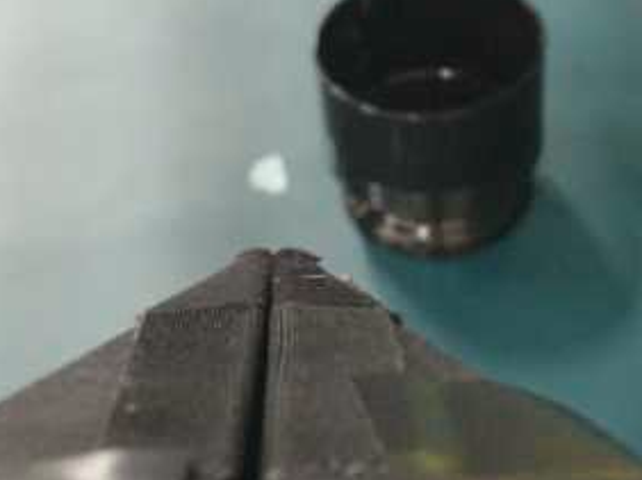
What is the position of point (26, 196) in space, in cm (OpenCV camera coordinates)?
(-10.6, -1.5, 51.5)

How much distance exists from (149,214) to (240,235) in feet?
0.12

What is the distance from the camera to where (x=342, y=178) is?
1.565 feet

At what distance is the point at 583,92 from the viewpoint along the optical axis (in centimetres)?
52.3

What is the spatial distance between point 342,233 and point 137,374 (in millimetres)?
397

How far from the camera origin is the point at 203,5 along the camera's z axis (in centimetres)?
58.5

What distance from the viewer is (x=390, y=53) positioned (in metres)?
0.50

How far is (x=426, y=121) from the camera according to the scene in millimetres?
423

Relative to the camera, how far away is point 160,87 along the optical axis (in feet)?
1.81

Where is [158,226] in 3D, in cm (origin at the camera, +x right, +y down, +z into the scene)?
(-5.6, -0.5, 49.6)

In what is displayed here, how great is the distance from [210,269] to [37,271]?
0.06 metres

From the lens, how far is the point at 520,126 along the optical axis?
443 millimetres

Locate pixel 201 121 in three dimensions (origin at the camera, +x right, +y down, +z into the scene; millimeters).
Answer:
(-44, -44, 533)

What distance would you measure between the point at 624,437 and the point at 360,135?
121 mm

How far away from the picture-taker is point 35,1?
600mm

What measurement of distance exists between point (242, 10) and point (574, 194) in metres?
0.17

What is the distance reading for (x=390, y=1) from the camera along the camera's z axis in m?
0.48
